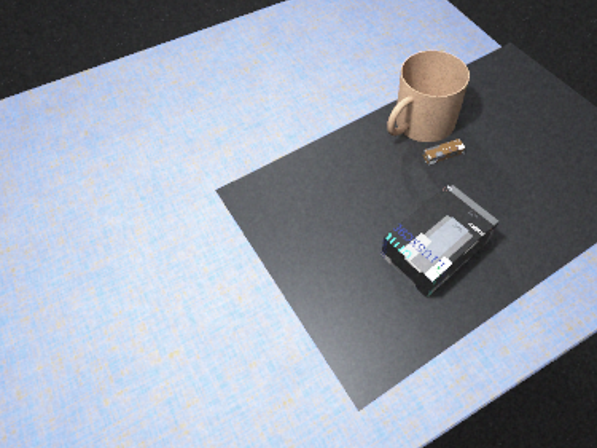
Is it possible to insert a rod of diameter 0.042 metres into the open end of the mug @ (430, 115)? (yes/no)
yes

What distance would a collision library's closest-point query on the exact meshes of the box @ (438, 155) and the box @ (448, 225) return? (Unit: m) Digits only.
0.067

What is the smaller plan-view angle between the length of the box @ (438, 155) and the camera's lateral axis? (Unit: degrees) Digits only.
19

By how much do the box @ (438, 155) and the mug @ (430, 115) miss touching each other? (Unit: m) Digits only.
0.017

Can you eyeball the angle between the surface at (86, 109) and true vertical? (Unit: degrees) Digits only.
90

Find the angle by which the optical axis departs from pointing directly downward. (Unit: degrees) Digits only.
33

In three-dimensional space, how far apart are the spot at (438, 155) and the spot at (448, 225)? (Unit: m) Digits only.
0.138

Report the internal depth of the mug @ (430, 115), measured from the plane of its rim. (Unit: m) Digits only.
0.079

